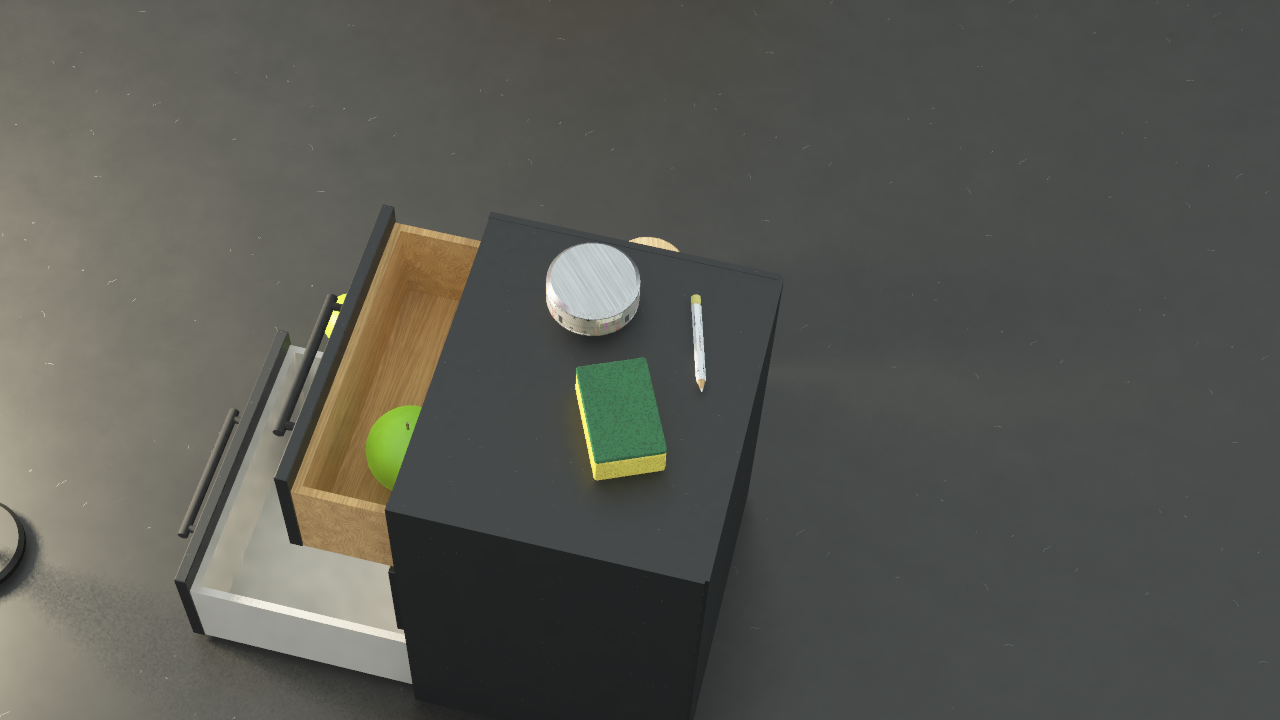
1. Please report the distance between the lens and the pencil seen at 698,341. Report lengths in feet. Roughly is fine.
6 ft.
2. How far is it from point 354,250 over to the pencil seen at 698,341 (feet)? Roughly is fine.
2 ft.
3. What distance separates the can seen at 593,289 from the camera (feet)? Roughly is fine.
6 ft.
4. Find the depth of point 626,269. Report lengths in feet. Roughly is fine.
6 ft.
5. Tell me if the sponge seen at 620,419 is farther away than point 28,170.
Nope.
